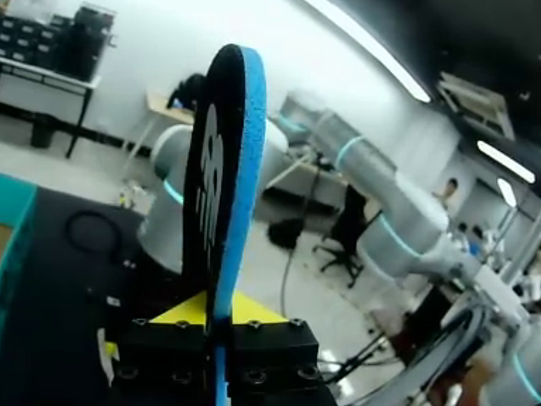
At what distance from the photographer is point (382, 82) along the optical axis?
4.042 metres

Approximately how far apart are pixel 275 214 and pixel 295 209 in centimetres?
63.4

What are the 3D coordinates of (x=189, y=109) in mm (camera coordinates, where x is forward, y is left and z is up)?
(2817, 804, 946)

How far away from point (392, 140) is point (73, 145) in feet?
15.255

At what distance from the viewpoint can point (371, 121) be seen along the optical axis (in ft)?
14.120

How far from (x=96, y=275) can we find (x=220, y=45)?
289.7 cm

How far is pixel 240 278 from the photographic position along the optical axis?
2.274 m

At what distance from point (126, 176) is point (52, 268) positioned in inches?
91.15

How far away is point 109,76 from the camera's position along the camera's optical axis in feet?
8.197

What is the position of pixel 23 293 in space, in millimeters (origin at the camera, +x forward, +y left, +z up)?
(457, 519, -214)

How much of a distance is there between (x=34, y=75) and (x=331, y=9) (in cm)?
324.8

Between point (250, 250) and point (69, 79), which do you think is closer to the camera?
point (69, 79)

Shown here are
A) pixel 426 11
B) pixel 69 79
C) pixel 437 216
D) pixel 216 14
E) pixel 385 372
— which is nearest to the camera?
pixel 437 216

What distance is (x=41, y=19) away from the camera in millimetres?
1605

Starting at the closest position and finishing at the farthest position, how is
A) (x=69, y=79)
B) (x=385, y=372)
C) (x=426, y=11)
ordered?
1. (x=69, y=79)
2. (x=385, y=372)
3. (x=426, y=11)

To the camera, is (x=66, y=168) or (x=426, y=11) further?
(x=426, y=11)

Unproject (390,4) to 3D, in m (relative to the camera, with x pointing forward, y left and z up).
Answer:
(2.957, -1.655, 2.427)

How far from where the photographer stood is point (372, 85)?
13.086ft

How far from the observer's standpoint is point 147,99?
2.549 meters

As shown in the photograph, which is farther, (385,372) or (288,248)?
(288,248)

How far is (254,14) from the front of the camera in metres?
2.819

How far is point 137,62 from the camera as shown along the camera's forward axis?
2556 millimetres

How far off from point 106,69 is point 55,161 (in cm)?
107.1
